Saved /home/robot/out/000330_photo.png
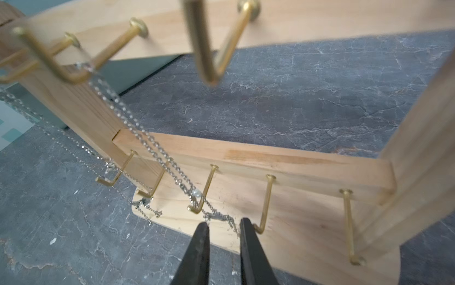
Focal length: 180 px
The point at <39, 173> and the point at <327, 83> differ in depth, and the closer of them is the point at <327, 83>.
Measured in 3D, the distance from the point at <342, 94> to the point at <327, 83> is 2.8 cm.
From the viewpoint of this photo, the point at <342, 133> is 21.7 cm away.
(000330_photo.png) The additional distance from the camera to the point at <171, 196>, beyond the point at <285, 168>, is 10.2 cm.
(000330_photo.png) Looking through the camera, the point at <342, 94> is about 25.0 cm away.
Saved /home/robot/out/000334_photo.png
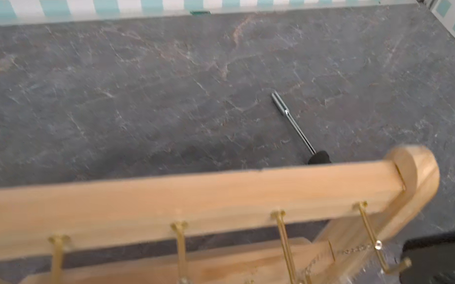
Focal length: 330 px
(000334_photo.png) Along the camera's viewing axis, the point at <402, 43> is 53.9 cm out.
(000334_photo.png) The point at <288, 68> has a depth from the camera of 46.6 cm.
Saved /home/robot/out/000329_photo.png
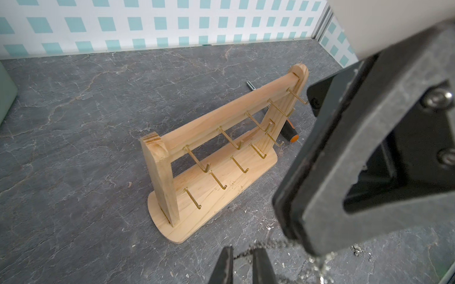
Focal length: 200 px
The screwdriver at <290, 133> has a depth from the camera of 42.2 cm.
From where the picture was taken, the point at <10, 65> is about 42.0 cm away.
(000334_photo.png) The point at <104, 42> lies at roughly 45.2 cm from the camera.
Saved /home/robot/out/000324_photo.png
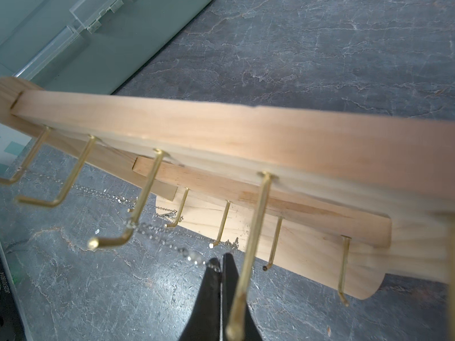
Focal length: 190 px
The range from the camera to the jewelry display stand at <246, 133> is 5.5 cm.
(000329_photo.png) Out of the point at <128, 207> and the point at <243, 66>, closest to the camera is the point at <128, 207>.
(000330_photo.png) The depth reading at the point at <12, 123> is 43.9 cm.
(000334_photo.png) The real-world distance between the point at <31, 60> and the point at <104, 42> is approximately 8.0 cm.
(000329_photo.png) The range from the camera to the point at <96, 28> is 48.8 cm.
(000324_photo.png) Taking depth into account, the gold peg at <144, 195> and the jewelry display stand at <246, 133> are 5.2 cm apart.
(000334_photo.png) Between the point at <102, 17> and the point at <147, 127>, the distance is 22.1 cm.
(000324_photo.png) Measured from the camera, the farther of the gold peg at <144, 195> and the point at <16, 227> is the point at <16, 227>.
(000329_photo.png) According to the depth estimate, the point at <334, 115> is 6.9 cm from the camera.
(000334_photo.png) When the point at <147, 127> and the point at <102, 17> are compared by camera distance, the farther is the point at <102, 17>.
